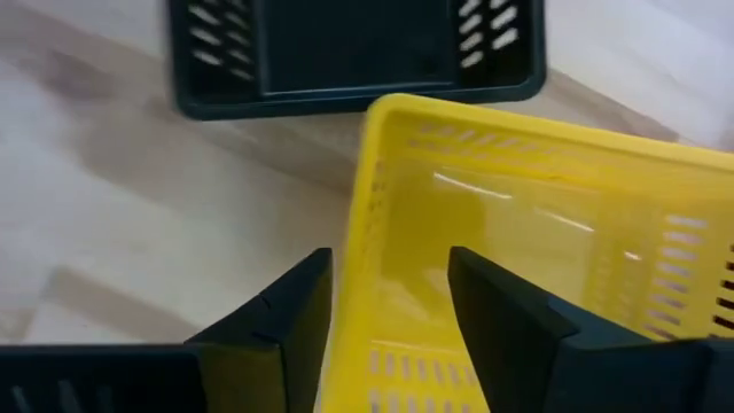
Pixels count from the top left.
the loose black basket near 357,52 forward offset from the jaw tips along the gripper's pointing direction = 8.9 cm.
the loose yellow basket near 551,264 lateral position vs fingertips = 7.9 cm to the right.
horizontal and vertical end effector correction for the loose black basket near 357,52 = 1.4 cm to the left and 6.2 cm up.
the loose yellow basket near 551,264 approach-axis distance ahead of gripper = 6.2 cm.
